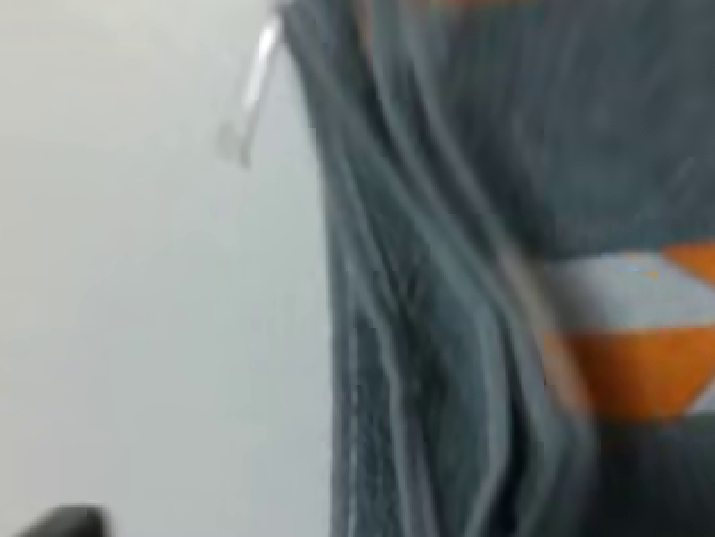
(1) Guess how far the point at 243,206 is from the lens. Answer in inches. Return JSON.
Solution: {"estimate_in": 9.2}
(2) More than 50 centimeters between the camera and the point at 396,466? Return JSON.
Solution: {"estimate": false}
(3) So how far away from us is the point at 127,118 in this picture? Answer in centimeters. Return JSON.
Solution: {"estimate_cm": 23.7}
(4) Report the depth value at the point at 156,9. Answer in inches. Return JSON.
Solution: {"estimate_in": 9.1}
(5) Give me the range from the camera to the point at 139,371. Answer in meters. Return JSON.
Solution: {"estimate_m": 0.247}
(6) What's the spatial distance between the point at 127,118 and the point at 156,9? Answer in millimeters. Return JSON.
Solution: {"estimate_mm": 23}
